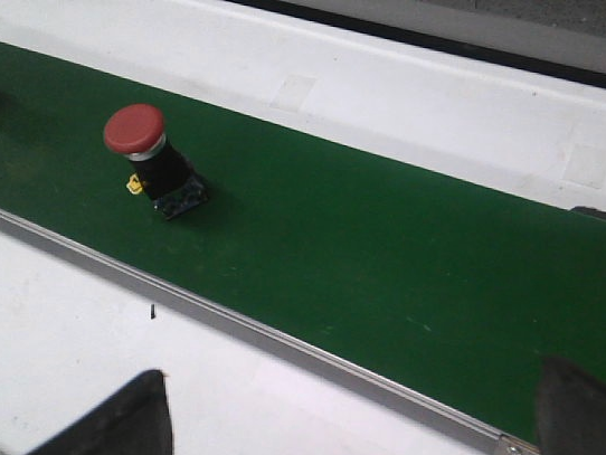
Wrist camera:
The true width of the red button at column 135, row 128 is 0.036 m.
